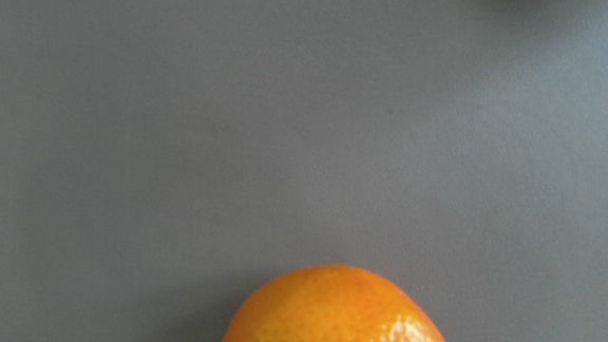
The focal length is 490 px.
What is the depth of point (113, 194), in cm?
18.0
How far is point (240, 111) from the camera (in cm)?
18.3
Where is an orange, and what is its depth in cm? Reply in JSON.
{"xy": [334, 331], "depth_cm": 12.5}
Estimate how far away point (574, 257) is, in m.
0.179
